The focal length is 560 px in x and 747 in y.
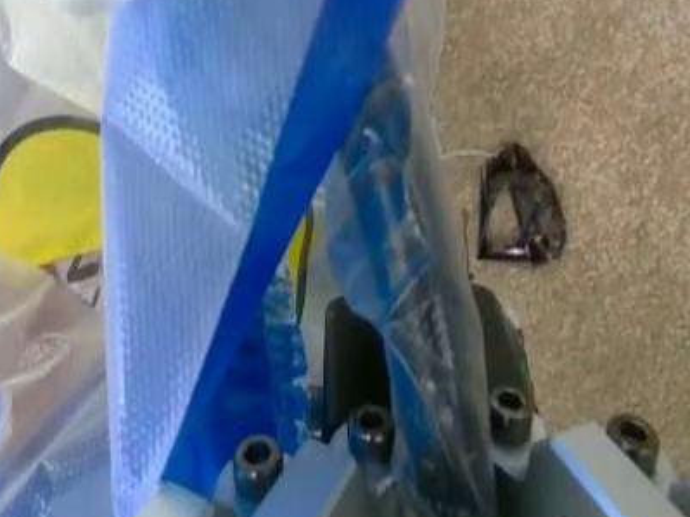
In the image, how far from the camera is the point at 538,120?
374 mm

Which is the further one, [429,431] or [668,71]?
[668,71]

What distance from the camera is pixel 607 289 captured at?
0.350 m

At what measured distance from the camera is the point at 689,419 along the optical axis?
32.3 centimetres

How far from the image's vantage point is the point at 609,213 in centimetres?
35.0

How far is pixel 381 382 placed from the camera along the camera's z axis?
0.103 meters

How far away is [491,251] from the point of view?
1.271 ft

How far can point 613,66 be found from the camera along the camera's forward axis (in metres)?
0.349

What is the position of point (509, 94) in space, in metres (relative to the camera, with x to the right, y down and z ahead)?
(0.112, -0.083, 0.384)

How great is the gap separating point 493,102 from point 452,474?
327mm

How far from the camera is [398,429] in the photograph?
0.095 metres

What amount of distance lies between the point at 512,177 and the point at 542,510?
31.5 centimetres

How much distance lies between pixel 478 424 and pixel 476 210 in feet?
1.023

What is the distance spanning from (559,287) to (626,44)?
0.391 ft

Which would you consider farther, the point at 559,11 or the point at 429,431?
the point at 559,11

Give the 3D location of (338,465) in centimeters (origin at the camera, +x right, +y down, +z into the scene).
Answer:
(-0.1, 2.3, 8.4)

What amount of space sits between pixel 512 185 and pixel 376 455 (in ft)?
1.032

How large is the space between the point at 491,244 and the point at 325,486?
0.326m

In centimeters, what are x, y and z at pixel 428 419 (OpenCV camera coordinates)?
(1.4, 2.0, 9.3)

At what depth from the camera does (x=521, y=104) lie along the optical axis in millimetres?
379
